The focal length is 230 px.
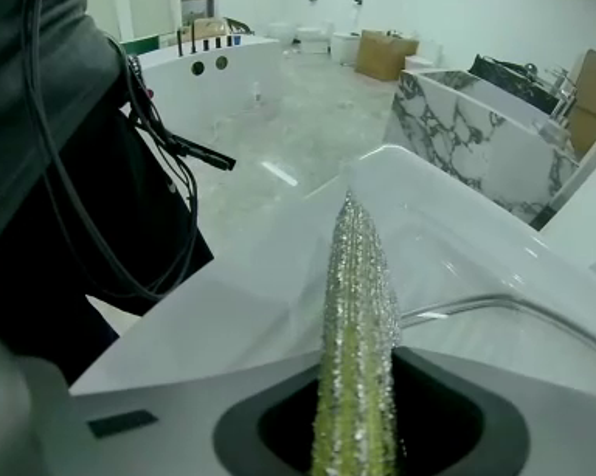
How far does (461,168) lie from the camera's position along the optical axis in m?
0.462

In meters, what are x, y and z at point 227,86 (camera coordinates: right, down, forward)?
(-0.660, -1.252, 1.842)

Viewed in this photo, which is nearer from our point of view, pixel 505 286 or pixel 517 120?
pixel 505 286

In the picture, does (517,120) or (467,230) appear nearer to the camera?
(467,230)

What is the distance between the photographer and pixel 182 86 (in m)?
1.600

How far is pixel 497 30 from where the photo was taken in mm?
1750

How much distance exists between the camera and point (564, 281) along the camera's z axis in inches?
4.67

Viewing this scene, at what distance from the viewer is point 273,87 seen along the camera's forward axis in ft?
7.030

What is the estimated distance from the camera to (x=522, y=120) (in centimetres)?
50.8

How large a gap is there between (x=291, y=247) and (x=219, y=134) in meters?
2.090

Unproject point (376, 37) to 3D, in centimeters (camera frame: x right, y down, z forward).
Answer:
(89.5, -286.1, 257.9)

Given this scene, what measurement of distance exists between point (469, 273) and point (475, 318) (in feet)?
0.127

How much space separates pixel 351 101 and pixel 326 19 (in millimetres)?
2673

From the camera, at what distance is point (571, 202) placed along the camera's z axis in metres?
0.217

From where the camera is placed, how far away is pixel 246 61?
1.798m

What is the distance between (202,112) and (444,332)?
2201 mm

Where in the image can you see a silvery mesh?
(353, 295)

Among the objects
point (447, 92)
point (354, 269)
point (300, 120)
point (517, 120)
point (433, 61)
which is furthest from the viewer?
point (433, 61)
